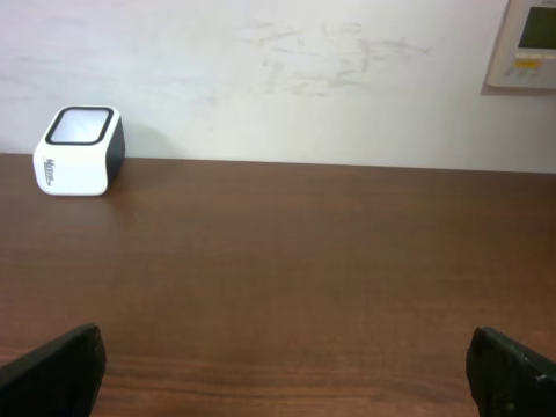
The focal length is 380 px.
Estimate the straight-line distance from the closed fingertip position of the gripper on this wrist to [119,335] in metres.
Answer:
0.256

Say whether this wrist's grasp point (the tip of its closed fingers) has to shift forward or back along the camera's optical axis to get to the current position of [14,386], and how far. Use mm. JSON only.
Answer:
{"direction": "back", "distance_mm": 29}

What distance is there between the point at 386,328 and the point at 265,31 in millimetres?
423

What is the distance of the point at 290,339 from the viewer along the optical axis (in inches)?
12.09

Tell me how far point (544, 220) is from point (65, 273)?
1.902 feet

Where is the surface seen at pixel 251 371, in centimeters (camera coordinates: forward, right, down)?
(28.0, -1.9, 12.1)

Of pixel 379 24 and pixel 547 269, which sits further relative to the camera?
pixel 379 24

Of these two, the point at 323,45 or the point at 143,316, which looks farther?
the point at 323,45

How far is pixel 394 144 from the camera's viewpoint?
611 mm

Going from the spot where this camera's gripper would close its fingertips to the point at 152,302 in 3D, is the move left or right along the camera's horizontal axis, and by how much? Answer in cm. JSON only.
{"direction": "left", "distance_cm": 11.4}

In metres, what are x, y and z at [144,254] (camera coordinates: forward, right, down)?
(0.398, -0.141, 0.048)

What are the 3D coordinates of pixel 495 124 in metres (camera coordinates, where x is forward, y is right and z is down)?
(0.593, 0.349, -0.135)

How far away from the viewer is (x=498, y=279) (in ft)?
1.256

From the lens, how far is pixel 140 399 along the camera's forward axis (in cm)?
25.8

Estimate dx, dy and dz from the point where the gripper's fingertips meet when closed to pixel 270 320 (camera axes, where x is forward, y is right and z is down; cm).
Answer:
(22.9, -0.8, 6.2)

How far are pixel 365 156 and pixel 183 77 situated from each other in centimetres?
31.3

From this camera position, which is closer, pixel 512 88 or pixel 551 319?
pixel 551 319

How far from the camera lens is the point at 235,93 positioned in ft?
1.875

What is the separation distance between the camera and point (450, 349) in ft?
0.996

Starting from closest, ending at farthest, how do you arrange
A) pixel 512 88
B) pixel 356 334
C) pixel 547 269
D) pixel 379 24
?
pixel 356 334
pixel 547 269
pixel 379 24
pixel 512 88

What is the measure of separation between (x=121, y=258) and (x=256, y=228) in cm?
15.1

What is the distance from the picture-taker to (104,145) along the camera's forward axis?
0.491 m

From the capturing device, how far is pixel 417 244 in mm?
432

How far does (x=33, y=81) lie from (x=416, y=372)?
634 mm

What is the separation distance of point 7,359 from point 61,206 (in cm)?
23.9

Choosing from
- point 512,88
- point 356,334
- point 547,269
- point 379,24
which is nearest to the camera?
point 356,334

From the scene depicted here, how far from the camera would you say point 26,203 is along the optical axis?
481 mm
